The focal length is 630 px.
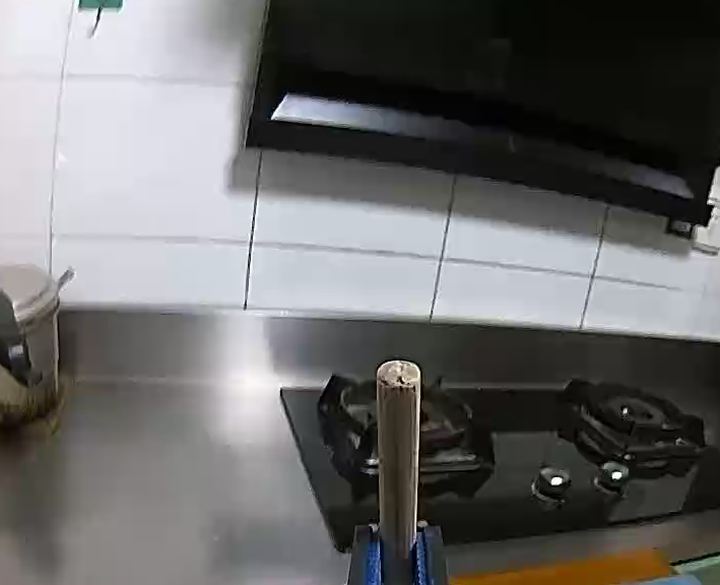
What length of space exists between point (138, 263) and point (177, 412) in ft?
0.821

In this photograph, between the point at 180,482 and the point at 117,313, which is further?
the point at 117,313

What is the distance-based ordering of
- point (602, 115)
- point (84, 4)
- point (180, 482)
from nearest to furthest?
1. point (180, 482)
2. point (84, 4)
3. point (602, 115)

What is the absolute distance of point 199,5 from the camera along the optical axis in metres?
0.875

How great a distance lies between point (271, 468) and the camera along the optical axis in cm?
77.4

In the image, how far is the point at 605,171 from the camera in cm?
106.5

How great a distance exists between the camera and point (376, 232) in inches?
41.31

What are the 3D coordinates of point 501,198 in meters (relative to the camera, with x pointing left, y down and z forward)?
(-0.247, -0.171, 1.090)

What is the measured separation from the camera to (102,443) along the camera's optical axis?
77.3 cm

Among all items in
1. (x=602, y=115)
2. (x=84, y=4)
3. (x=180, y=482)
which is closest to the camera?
(x=180, y=482)

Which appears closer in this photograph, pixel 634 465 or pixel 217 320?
pixel 634 465

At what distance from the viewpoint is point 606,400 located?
1.021 metres

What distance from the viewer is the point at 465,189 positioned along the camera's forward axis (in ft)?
3.508

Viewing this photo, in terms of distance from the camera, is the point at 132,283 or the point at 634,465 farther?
the point at 132,283

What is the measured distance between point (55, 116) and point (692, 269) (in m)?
1.270

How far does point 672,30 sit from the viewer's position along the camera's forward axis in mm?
972

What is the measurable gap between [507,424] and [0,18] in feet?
3.465

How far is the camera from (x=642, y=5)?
945mm

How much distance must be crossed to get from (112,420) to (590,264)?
907 millimetres

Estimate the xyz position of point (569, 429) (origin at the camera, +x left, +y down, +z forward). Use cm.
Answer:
(-35.3, 22.5, 99.8)

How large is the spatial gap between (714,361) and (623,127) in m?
0.644

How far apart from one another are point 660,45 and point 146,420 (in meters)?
1.060

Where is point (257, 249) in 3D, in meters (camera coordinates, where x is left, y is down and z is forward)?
(0.165, -0.072, 1.006)
